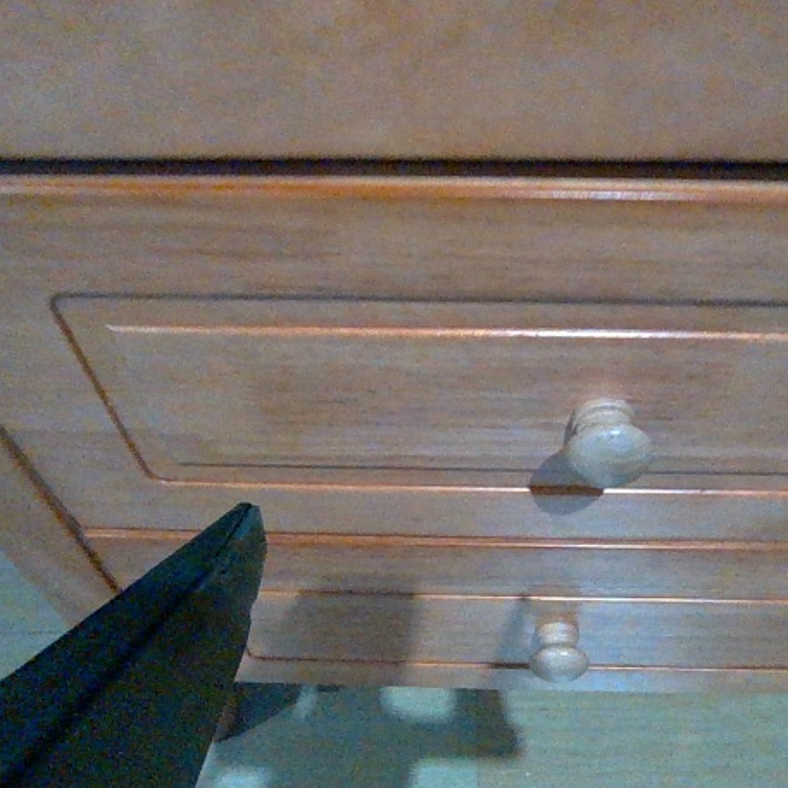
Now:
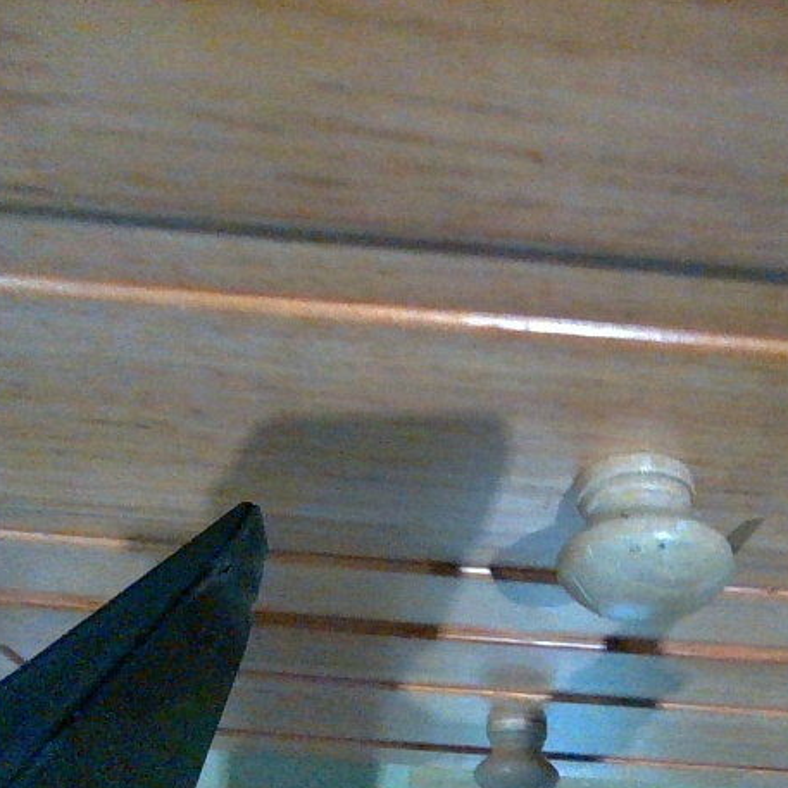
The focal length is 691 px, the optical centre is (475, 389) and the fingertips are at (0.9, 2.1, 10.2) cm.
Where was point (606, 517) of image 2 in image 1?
[583, 428]
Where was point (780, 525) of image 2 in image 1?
[689, 437]
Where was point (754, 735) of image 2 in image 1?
[730, 626]
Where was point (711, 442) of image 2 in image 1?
[639, 389]
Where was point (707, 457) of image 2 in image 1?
[639, 398]
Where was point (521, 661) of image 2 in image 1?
[553, 563]
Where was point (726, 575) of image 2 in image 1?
[649, 452]
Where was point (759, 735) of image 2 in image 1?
[734, 626]
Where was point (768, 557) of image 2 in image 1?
[692, 462]
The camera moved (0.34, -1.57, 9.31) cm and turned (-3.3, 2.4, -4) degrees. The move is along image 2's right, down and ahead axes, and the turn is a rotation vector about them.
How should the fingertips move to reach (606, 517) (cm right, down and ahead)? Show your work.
Same point in image 1: (583, 428)
Lens distortion: small
Corrected for the turn = (583, 428) rotated by (3.3, -2.4, 4) degrees = (552, 394)
Parallax in y = 394 - 517 = -123 px
Pixels from centre = 394 - 389 = 5 px
Depth = (focal length · move down - pixels from centre · move ahead) / parallax = (691 · (-1.57) - 5 · 9.31) / (-123) = (-1084.87 - 46.55) / (-123) = -1131.42 / (-123) = 9.2 cm
Right of the camera = (x - centre x) · depth / focal length = (606 - 475) · 9.2 / 691 = 1.7 cm
Down from the camera = (y - centre y) · depth / focal length = (517 - 389) · 9.2 / 691 = 1.7 cm
From the fingertips = (right, down, depth) - fingertips = (1.7, 1.7, 9.2) - (0.9, 2.1, 10.2) = (0.8, -0.4, -1.0) cm
Would the fingertips close on that exact spot? yes
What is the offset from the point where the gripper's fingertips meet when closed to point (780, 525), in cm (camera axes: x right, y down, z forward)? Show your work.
Same point in image 1: (689, 437)
Lens distortion: small
Corrected for the turn = (689, 437) rotated by (3.3, -2.4, 4) degrees = (655, 410)
Parallax in x = 655 - 780 = -125 px
Pixels from centre = 655 - 475 = 180 px
Depth = (focal length · move right - pixels from centre · move ahead) / parallax = (691 · 0.34 - 180 · 9.31) / (-125) = (234.94 - 1675.8) / (-125) = -1440.86 / (-125) = 11.5 cm
Right of the camera = (x - centre x) · depth / focal length = (780 - 475) · 11.5 / 691 = 5.1 cm
Down from the camera = (y - centre y) · depth / focal length = (525 - 389) · 11.5 / 691 = 2.3 cm
From the fingertips = (right, down, depth) - fingertips = (5.1, 2.3, 11.5) - (0.9, 2.1, 10.2) = (4.2, 0.2, 1.3) cm
Would the fingertips close on that exact spot? maybe
